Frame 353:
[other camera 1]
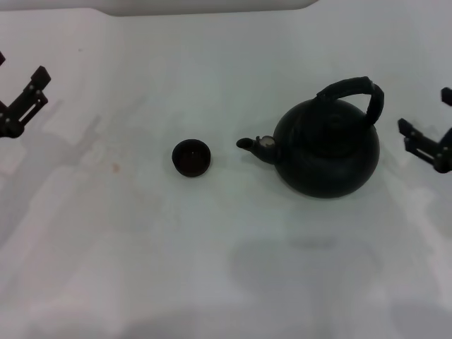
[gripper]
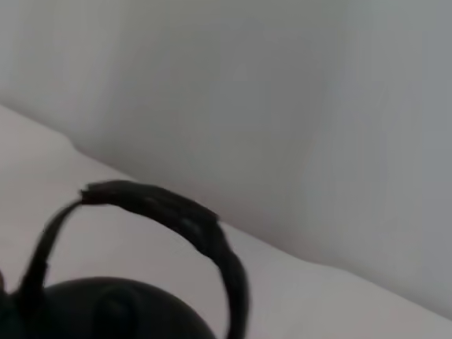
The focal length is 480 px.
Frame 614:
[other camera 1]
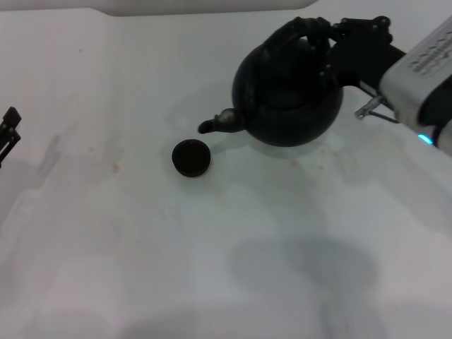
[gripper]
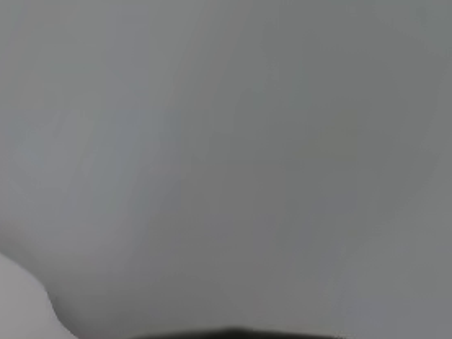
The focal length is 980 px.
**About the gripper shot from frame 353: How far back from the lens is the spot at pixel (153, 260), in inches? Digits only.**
17.5

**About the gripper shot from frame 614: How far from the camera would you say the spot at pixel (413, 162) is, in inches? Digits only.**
18.1

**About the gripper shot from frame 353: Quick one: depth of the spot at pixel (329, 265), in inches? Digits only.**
20.8

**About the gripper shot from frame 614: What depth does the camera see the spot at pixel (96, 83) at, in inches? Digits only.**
22.2

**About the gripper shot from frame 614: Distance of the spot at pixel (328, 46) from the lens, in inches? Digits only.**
18.8

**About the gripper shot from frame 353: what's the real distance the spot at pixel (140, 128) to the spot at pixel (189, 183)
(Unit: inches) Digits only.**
3.8

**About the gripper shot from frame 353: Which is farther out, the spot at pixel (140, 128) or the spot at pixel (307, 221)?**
spot at pixel (140, 128)

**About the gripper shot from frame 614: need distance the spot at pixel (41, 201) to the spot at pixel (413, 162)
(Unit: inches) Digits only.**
9.6

